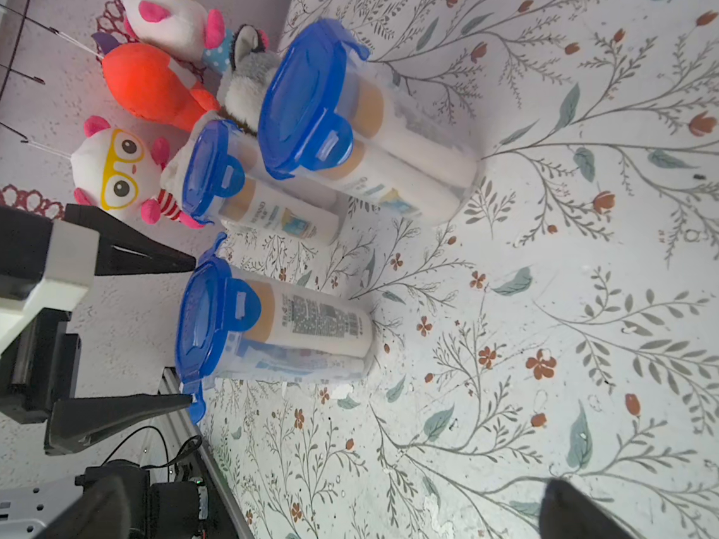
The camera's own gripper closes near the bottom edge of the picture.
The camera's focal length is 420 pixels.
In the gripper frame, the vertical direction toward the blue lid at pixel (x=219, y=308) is down.
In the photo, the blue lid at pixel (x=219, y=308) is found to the left of the gripper.
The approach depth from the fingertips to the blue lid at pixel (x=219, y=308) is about 17.5 centimetres.
